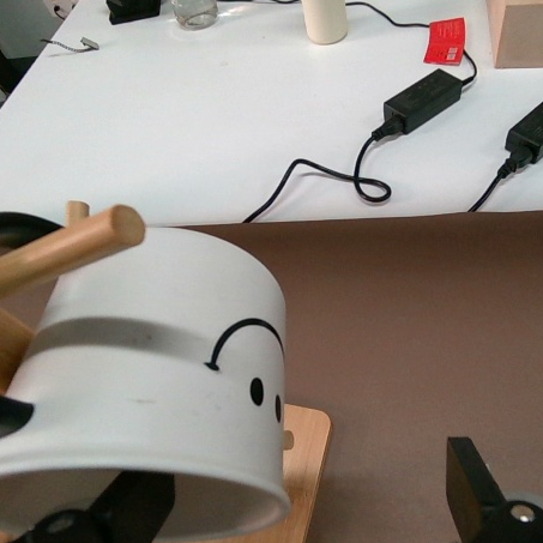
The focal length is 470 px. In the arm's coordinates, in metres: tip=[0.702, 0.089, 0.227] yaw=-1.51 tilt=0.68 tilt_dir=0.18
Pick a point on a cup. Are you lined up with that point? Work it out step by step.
Cup: pixel (152, 368)
Spot straight below the gripper: (359, 520)
Error right in the image ≈ -0.036 m
Error up in the image ≈ 0.010 m
Image right, in the arm's axes = (cos(yaw), sin(yaw)) = (cos(-1.51), sin(-1.51)) = (0.061, -0.998)
Image up, in the arm's axes = (-sin(yaw), cos(yaw)) = (0.998, 0.061)
Move = error right * image right + error up * image up = -0.036 * (0.061, -0.998) + 0.010 * (0.998, 0.061) = (0.008, 0.037) m
Goal = tip + move = (0.702, 0.089) + (0.008, 0.037) = (0.710, 0.126) m
Distance to move = sqrt(0.008^2 + 0.037^2) = 0.038 m
Lined up (within 0.02 m)? 0.038 >= 0.02, so no
